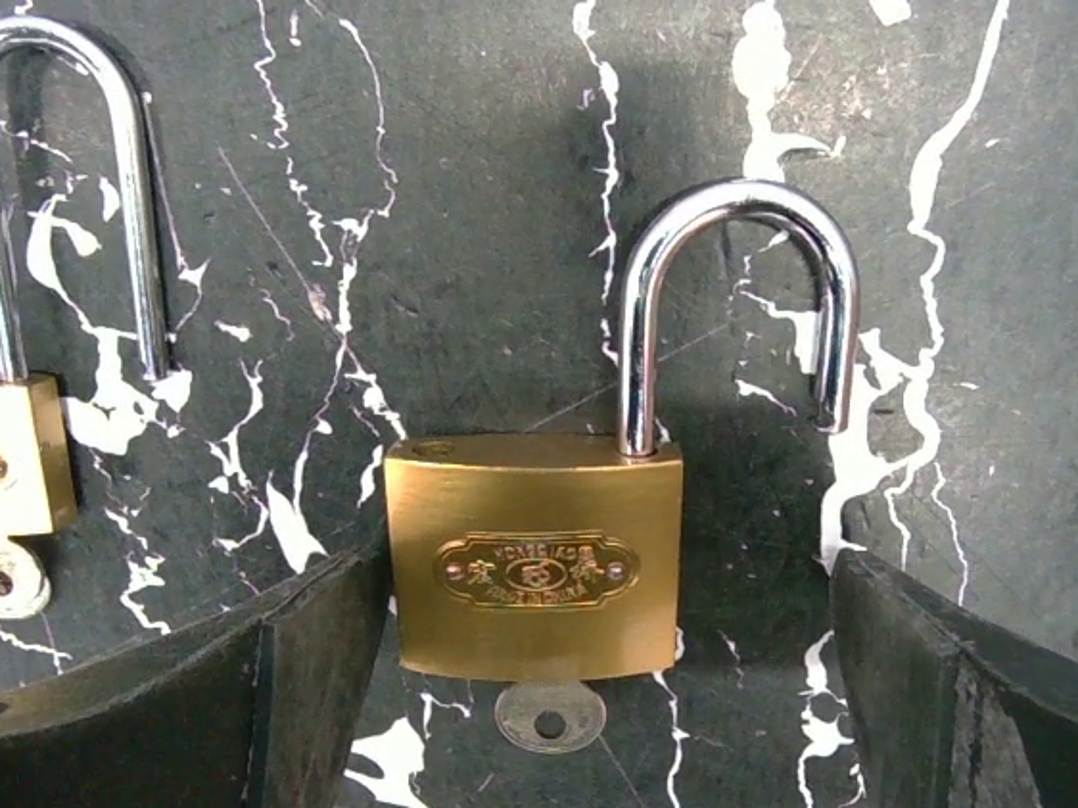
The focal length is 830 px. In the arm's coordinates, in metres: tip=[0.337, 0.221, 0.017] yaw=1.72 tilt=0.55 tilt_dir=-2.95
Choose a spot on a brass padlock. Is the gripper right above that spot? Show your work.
Brass padlock: pixel (530, 517)
Spot straight below the gripper: (604, 567)
Offset right in the picture ≈ -0.010 m
Offset up in the picture ≈ 0.016 m
Picture right, in the arm's axes = (cos(yaw), sin(yaw)) = (cos(1.72), sin(1.72)) = (-0.149, 0.989)
Picture up, in the arm's axes = (-sin(yaw), cos(yaw)) = (-0.989, -0.149)
Move = offset right × picture right + offset up × picture up = -0.010 × (-0.149, 0.989) + 0.016 × (-0.989, -0.149) = (-0.014, -0.012) m
Goal = tip + move = (0.337, 0.221) + (-0.014, -0.012) = (0.323, 0.209) m
Distance to move = √((-0.014)² + (-0.012)²) = 0.018 m
Lined up (within 0.02 m)? 0.018 < 0.02, so yes
